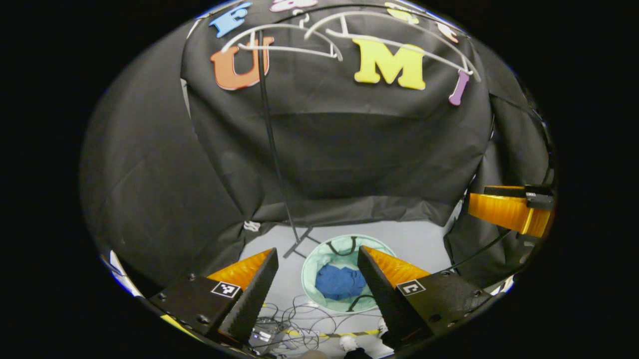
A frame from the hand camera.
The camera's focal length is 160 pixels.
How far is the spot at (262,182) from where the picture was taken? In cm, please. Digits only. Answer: 89.4
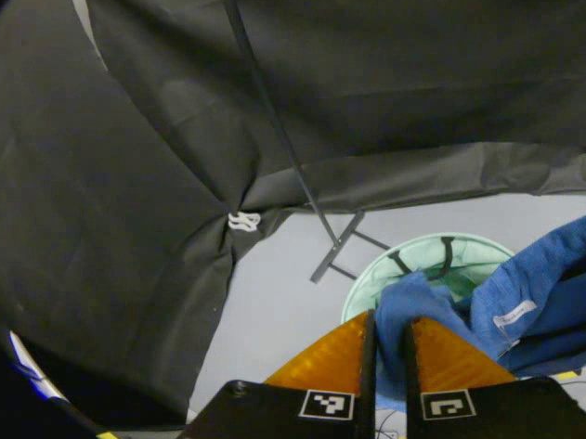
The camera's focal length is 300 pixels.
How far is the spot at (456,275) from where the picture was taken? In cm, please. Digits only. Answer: 46.9
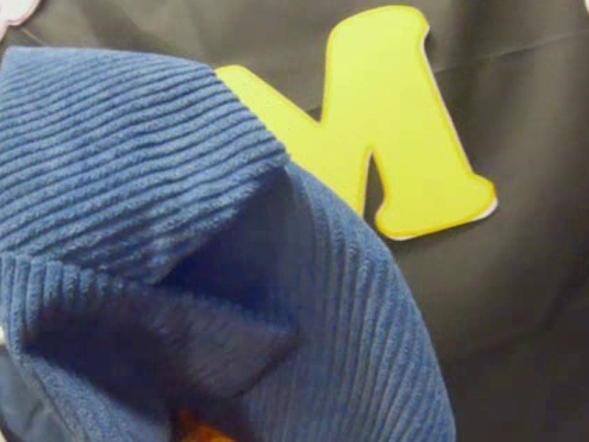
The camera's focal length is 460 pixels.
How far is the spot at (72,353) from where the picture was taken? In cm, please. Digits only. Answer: 8.4
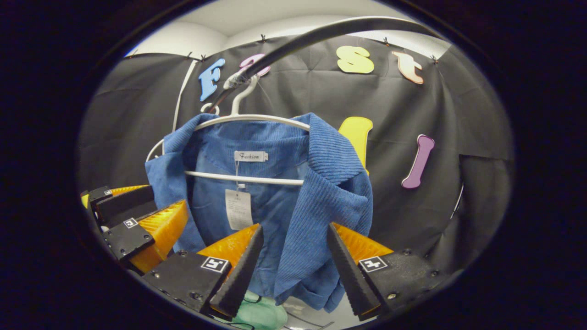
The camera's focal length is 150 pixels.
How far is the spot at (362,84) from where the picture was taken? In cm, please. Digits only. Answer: 49.1
